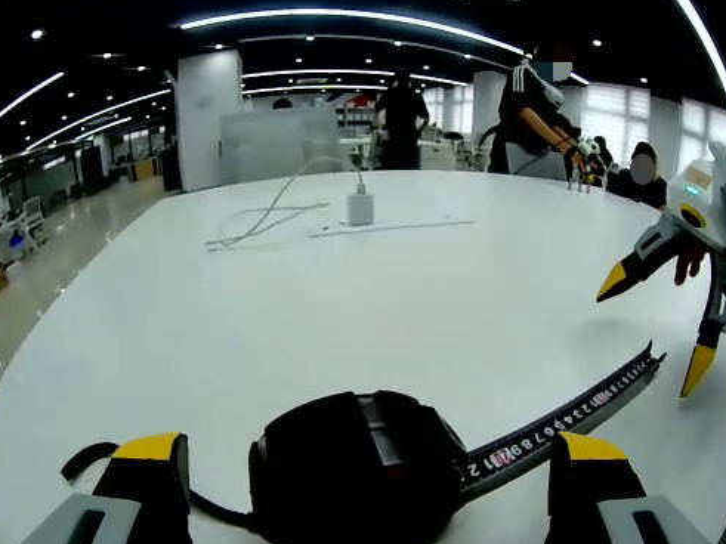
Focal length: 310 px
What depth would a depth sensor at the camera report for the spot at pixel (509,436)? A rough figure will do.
Depth: 15 centimetres.

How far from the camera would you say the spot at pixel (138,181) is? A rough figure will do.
Approximately 410 centimetres.

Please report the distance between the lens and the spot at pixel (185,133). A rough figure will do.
Roughly 370 centimetres from the viewpoint.

